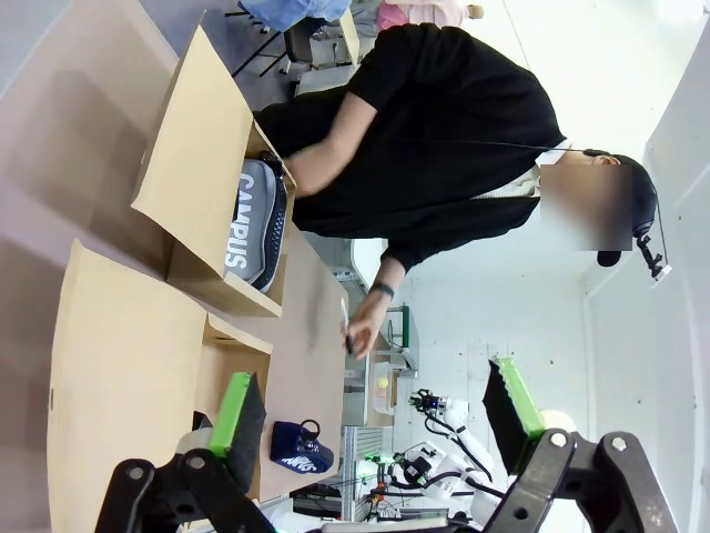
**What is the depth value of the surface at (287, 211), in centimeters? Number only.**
71

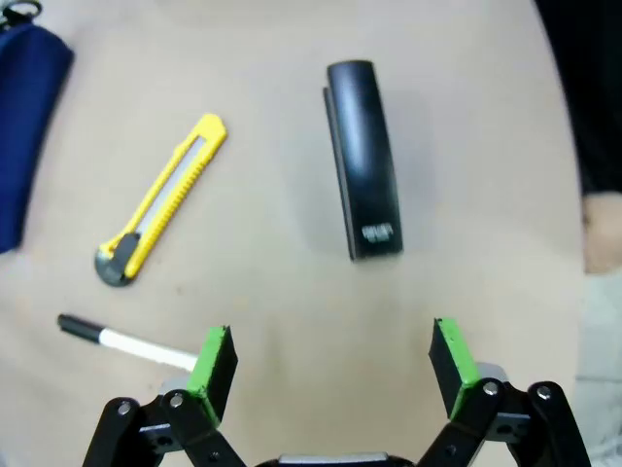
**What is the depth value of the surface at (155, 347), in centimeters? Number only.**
24

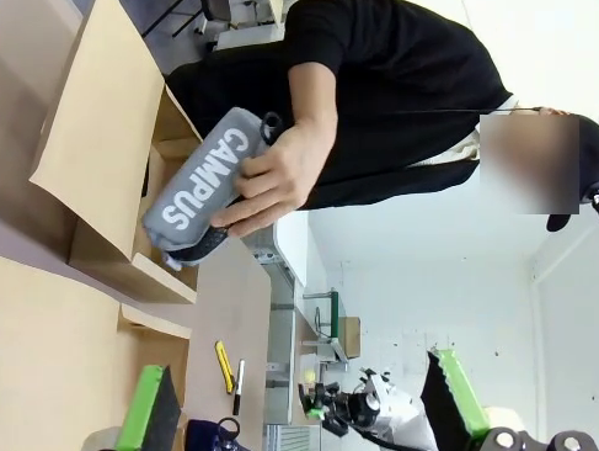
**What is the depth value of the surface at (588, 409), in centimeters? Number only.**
261

